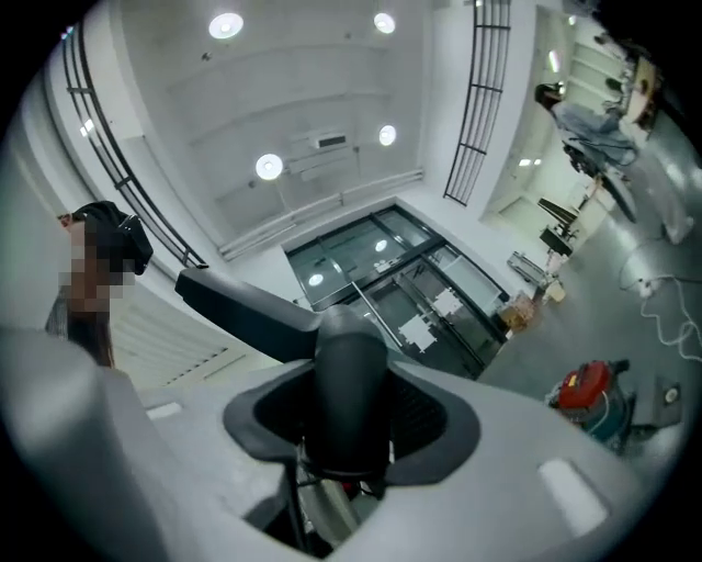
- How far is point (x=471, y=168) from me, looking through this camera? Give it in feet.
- Somewhere near 10 feet.
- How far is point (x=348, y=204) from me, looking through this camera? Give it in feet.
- Somewhere near 14 feet.
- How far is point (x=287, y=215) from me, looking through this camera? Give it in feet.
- Somewhere near 12 feet.
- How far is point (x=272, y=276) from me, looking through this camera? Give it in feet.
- Somewhere near 10 feet.
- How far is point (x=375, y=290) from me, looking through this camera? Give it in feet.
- Somewhere near 11 feet.
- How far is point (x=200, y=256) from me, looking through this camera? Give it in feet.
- Somewhere near 7 feet.
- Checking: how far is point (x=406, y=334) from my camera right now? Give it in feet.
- Estimated at 9 feet.
